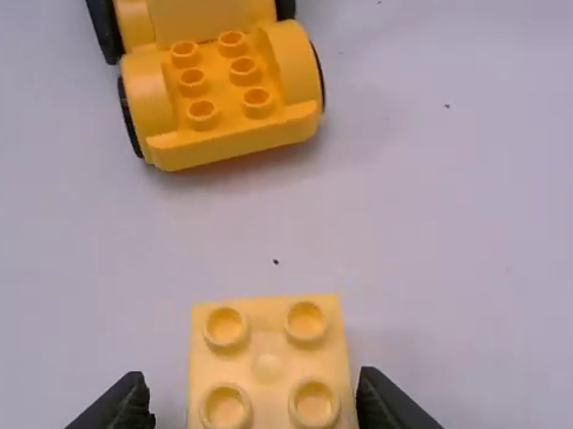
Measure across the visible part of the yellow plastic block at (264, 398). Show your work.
Real size ≈ 3.2 cm
Edge pixels: (189, 398), (353, 398)
Apparent size = 353 - 189 = 164 px
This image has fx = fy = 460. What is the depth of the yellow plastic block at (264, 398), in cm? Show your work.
Depth = focal length × real size / apparent size = 460 × 3.2 / 164 = 9.0 cm
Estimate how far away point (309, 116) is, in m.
0.136
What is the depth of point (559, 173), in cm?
13.8
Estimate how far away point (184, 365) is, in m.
0.114
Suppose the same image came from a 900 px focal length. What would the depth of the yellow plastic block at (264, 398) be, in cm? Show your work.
Depth = focal length × real size / apparent size = 900 × 3.2 / 164 = 17.6 cm
